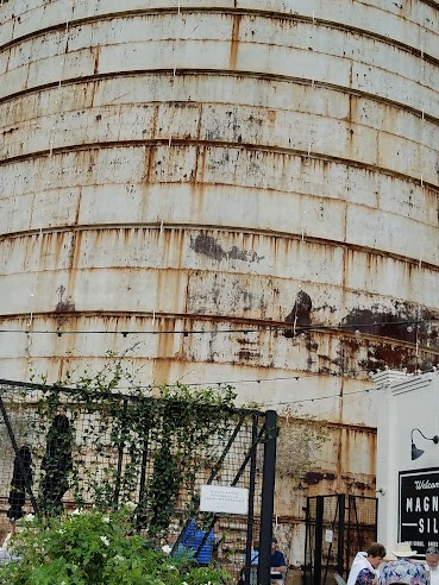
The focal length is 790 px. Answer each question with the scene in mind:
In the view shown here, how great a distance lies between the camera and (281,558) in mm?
13410

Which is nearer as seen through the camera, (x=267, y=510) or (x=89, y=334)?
(x=267, y=510)

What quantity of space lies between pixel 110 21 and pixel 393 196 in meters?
8.80

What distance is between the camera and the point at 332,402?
61.3 ft

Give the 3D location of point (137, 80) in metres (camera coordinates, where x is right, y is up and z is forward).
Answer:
(-2.11, 5.42, 20.52)

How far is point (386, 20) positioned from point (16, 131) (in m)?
10.5

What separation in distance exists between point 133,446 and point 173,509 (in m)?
0.84

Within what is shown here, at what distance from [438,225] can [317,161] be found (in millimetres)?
3809

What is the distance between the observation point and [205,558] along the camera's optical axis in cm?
1026

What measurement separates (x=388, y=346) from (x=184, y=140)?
7137 millimetres

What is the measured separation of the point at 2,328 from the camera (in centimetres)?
1957

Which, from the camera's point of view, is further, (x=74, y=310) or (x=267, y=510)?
(x=74, y=310)

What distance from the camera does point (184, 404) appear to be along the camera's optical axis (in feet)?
28.5

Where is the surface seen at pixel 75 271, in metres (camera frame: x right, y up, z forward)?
(-3.51, 0.50, 19.19)

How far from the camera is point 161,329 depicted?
18.5 meters

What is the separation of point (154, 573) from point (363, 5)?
773 inches

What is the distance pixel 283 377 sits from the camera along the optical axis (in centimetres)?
1844

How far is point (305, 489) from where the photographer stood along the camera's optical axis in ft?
59.3

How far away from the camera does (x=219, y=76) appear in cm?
2031

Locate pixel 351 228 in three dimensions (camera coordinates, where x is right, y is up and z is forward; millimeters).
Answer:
(3281, 1568, 19840)

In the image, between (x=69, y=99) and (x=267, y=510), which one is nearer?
(x=267, y=510)
